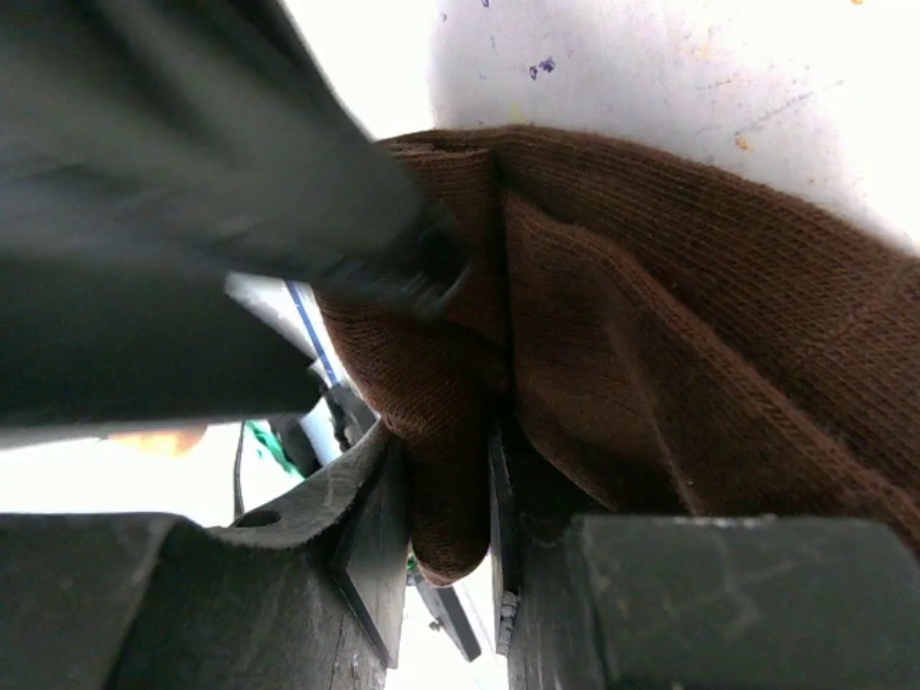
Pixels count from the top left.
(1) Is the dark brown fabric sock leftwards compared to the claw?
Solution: No.
